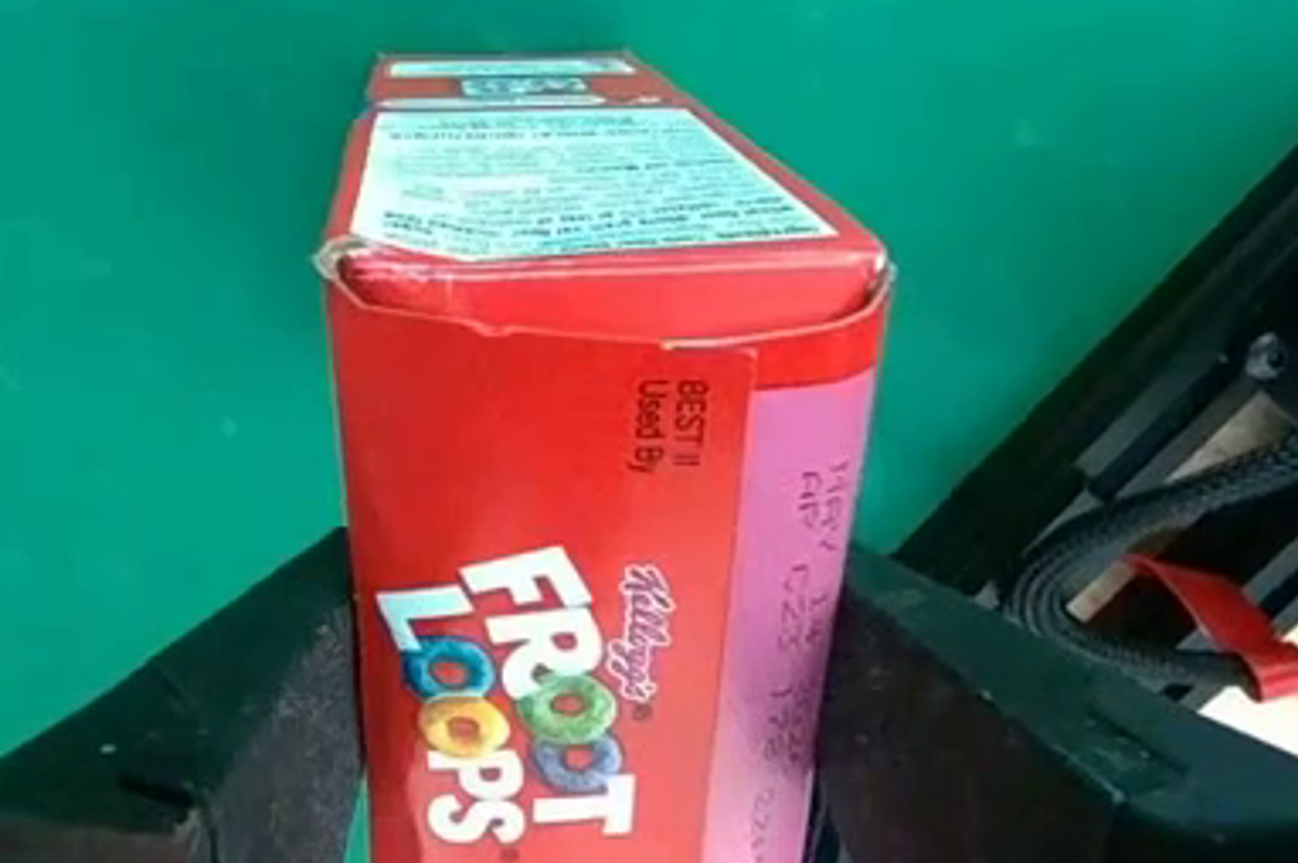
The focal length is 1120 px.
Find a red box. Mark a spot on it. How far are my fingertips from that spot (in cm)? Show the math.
Where the fingertips would meet: at (612, 588), depth ~ 10.9 cm
Red box: at (613, 290), depth ~ 7.7 cm
Forward = object depth - fingertip depth = 7.7 - 10.9 = -3.2 cm
Right of the fingertips ~ -0.3 cm
Down from the fingertips ~ -2.6 cm
Distance = sqrt(forward**2 + right**2 + down**2) = sqrt((-3.2)**2 + (-0.3)**2 + (-2.6)**2) = 4.1 cm
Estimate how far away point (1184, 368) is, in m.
0.194
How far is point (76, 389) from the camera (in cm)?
20.4
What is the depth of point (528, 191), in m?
0.096
